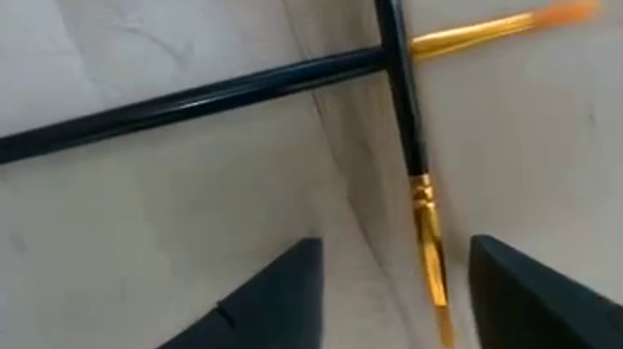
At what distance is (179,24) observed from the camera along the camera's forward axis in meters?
0.097

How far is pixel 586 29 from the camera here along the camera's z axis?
0.098 metres

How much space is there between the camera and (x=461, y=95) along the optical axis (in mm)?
101

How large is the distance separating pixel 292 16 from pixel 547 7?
0.046 m

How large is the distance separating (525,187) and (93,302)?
3.47 inches

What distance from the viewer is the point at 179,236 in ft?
0.354

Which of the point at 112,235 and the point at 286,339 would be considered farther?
the point at 112,235

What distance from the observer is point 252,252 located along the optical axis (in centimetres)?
10.9

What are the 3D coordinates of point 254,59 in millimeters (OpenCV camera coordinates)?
(-10, -20, 99)

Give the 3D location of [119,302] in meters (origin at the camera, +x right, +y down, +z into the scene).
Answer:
(-0.038, 0.025, 0.112)

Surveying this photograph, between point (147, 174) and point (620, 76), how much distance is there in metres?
0.091

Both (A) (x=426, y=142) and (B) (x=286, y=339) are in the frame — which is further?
(A) (x=426, y=142)

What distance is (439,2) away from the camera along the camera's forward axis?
0.097 m

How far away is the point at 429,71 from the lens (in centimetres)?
10.0

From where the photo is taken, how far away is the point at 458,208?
107 millimetres

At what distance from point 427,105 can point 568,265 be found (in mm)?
46
